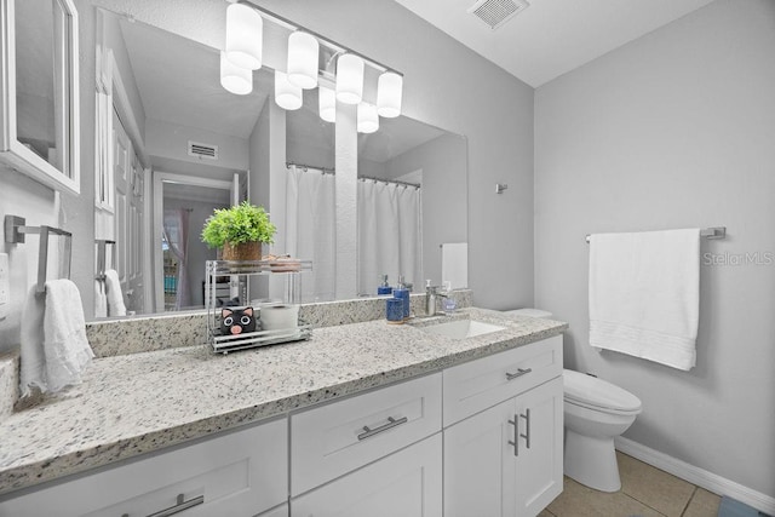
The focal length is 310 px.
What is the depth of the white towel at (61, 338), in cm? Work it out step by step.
Edges: (57, 278), (56, 393)
Real size ≈ 22.7 cm
Apparent size = √((57 − 56)² + (393 − 278)²) = 115 px
Depth = focal length × real size / apparent size = 310 × 22.7 / 115 = 61.2 cm
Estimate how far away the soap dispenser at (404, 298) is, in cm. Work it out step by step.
Edges: (400, 275), (404, 320)
Real size ≈ 20.9 cm
Apparent size = √((404 − 400)² + (320 − 275)²) = 45 px
Depth = focal length × real size / apparent size = 310 × 20.9 / 45 = 144.0 cm
